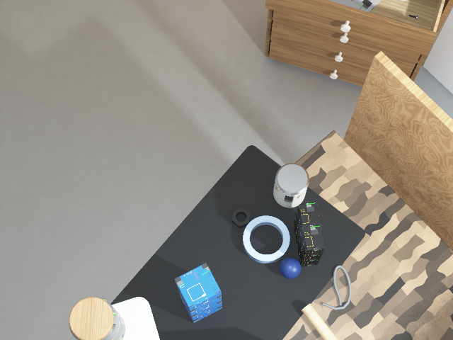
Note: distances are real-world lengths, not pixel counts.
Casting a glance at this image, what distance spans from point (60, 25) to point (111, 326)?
177.7cm

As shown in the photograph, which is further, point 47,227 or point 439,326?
point 47,227

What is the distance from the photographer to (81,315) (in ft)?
4.579

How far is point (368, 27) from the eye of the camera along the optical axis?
2235 millimetres

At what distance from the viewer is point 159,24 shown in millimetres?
2925

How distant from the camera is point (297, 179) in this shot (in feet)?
5.759

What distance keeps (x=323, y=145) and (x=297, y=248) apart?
26.0 cm

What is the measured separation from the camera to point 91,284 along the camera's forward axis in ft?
8.590

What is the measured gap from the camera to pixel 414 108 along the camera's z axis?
1.696 m

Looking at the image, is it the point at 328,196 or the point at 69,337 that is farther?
the point at 69,337

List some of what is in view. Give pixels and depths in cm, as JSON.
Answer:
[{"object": "box", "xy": [308, 234], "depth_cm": 166.3}, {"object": "ball", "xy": [290, 268], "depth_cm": 175.6}]

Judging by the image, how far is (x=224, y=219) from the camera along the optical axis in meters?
1.841

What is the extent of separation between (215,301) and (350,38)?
1208 millimetres

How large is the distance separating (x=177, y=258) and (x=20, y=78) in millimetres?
1329

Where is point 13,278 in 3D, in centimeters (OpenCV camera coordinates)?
(-70.0, 35.6, 262.5)

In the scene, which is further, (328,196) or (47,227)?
(47,227)

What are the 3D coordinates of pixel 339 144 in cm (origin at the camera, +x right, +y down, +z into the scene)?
(26.8, -6.0, 189.9)

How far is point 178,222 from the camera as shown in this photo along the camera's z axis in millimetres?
2684
